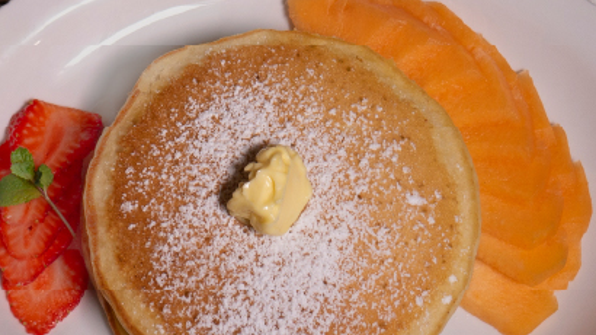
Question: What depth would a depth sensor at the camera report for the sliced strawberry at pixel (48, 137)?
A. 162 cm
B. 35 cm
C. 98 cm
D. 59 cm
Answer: B. 35 cm

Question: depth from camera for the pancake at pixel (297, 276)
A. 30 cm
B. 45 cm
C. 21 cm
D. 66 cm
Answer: A. 30 cm

